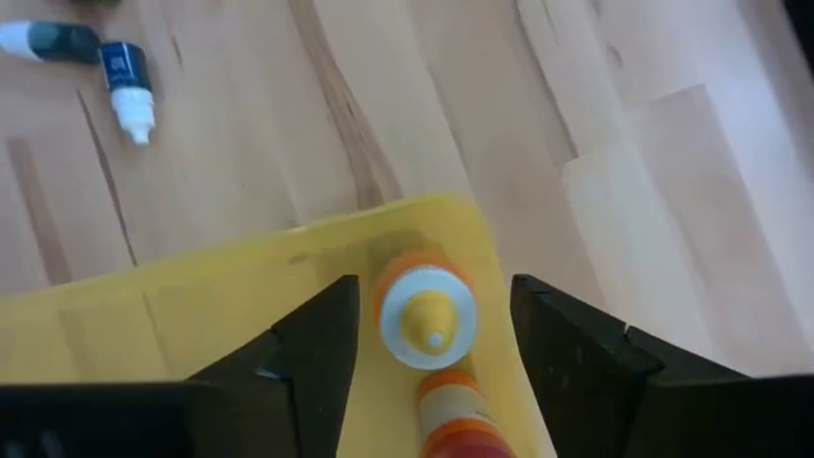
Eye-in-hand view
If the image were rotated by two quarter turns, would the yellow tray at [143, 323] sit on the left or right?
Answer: right
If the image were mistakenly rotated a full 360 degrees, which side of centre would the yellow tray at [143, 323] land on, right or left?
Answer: left
